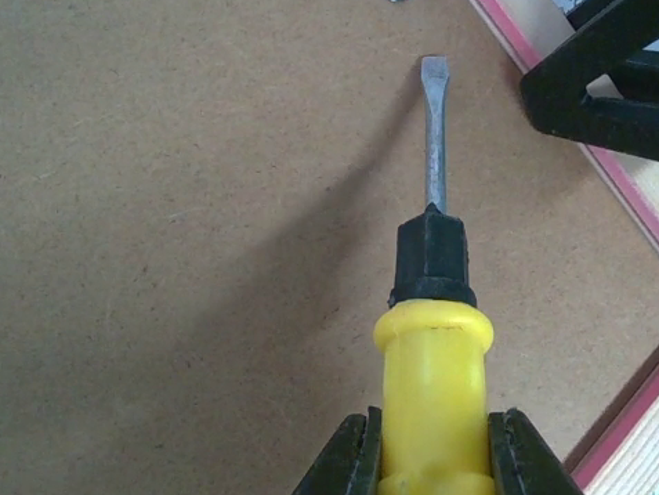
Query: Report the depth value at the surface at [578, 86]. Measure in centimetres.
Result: About 12.3 cm from the camera.
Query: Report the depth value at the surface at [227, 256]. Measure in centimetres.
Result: About 12.2 cm from the camera.
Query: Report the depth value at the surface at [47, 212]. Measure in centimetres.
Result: About 11.7 cm from the camera.
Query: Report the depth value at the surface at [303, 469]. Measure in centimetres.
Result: About 12.1 cm from the camera.
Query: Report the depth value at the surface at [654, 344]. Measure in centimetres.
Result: About 14.3 cm from the camera.
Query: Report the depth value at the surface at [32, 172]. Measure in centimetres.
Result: About 11.7 cm from the camera.
